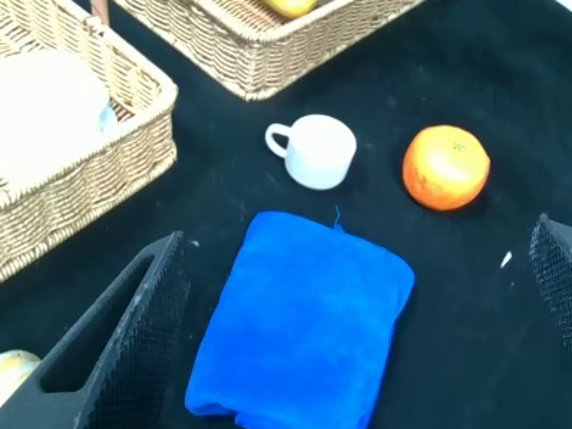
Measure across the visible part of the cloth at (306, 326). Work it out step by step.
Physical size ≈ 11.7 cm
Opposite edges: (220, 299), (389, 353)
Size in pixels = √((389 - 220)² + (353 - 299)²) = 177 px
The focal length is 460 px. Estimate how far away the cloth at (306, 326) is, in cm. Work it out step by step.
Distance = focal length · physical size / size in pixels = 460 · 11.7 / 177 = 30.4 cm
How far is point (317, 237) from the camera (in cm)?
33.3
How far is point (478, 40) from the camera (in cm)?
58.9
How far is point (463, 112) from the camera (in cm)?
50.5
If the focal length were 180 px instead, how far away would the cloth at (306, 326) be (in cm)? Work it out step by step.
Distance = focal length · physical size / size in pixels = 180 · 11.7 / 177 = 11.9 cm
